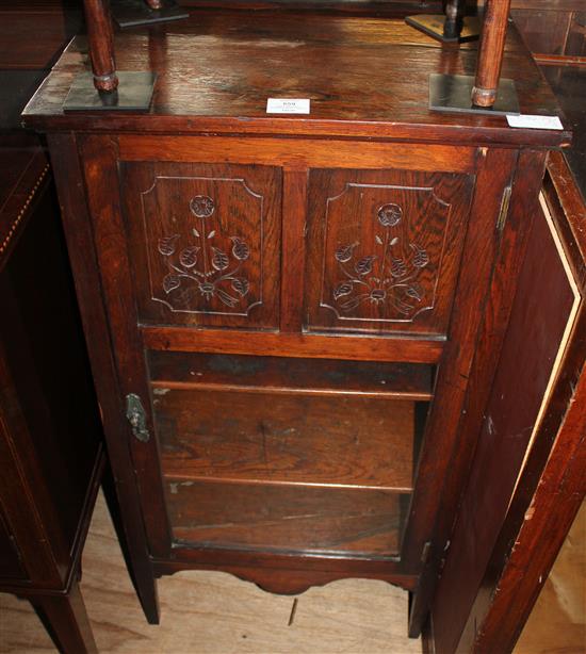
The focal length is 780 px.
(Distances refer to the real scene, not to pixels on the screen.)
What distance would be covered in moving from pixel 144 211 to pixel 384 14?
0.47 meters

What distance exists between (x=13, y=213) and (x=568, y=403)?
2.37ft

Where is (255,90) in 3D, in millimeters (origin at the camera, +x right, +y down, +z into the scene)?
(-42, -265, 869)

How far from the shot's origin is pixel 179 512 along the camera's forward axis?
4.78ft

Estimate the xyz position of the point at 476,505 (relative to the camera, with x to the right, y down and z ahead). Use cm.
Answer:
(27, 26, 115)

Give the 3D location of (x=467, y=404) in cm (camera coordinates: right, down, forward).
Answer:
(24, 11, 109)

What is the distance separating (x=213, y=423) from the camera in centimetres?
140

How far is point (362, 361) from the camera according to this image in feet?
3.91

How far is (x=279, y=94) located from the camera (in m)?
0.86

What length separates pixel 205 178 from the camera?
2.92ft

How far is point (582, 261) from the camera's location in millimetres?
753

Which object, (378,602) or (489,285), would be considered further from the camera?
(378,602)

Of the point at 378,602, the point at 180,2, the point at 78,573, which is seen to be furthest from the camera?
the point at 378,602

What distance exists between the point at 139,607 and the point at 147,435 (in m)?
0.62

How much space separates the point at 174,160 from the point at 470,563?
731 millimetres

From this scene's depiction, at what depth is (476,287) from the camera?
960mm

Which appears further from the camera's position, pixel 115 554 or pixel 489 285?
pixel 115 554

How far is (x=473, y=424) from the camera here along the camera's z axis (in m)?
1.12

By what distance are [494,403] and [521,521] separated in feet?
0.73

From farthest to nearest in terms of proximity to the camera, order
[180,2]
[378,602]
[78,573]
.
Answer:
[378,602], [78,573], [180,2]

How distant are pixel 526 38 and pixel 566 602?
1054 millimetres

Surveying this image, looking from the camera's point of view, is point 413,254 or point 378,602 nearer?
point 413,254

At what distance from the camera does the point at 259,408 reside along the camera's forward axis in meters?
1.43
